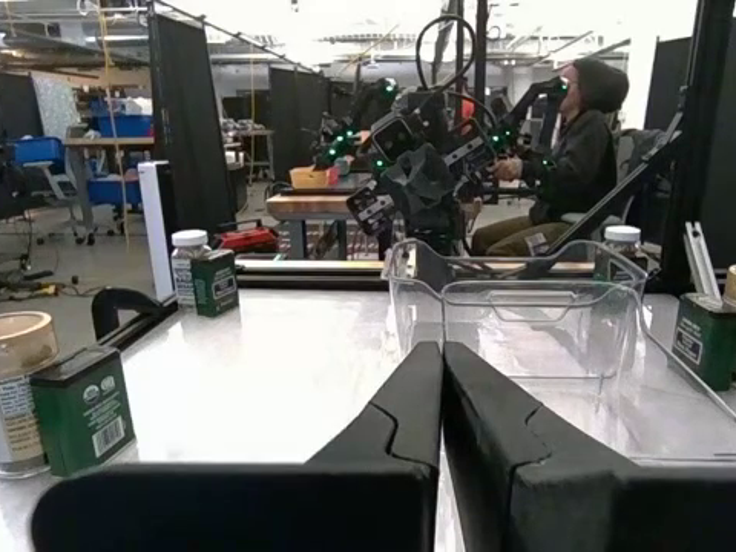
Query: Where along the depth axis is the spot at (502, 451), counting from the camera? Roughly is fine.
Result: 6 cm
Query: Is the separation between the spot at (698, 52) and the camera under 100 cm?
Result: yes
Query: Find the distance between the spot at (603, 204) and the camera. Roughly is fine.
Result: 72 cm
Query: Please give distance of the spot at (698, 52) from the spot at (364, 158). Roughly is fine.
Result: 48 cm
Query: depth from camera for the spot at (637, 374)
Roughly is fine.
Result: 49 cm
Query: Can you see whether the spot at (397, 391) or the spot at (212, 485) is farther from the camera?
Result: the spot at (397, 391)
